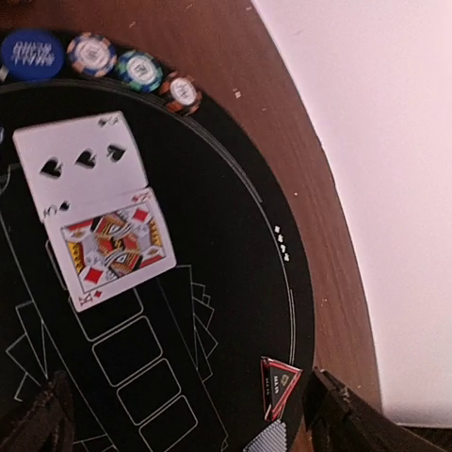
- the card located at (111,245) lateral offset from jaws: left 51 mm
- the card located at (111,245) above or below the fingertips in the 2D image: above
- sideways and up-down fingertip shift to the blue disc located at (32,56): left 111 mm and up 120 mm
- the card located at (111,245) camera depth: 206 mm
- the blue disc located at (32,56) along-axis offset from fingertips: 155 mm
